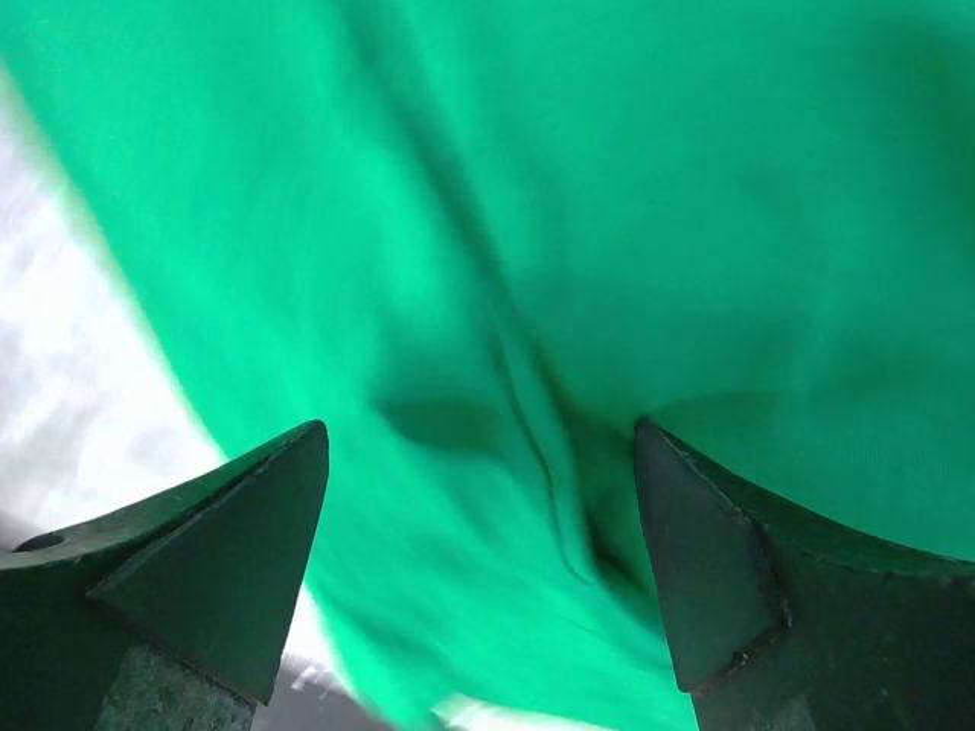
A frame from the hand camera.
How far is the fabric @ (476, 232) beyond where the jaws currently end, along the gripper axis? 3.1 centimetres
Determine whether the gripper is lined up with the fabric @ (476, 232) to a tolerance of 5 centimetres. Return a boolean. true
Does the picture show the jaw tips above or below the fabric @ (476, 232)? below
